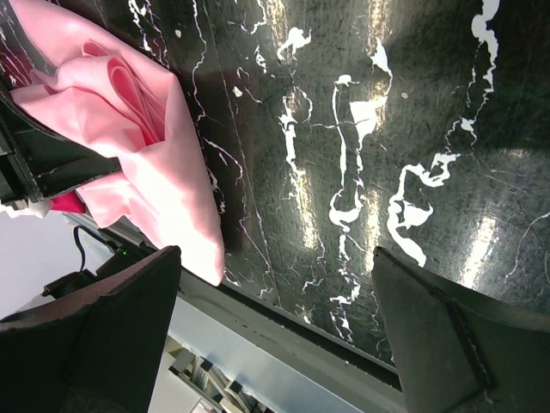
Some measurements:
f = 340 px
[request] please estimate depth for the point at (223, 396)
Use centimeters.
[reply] 103.2 cm from the camera.
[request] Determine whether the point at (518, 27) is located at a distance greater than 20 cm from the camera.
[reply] Nope
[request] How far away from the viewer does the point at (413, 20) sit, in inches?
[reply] It's about 4.9 in away.
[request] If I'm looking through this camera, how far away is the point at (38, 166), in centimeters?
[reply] About 28.4 cm.
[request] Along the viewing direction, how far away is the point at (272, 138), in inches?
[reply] The point at (272, 138) sits about 8.3 in away.
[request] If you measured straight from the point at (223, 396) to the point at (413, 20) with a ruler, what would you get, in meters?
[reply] ~1.135 m
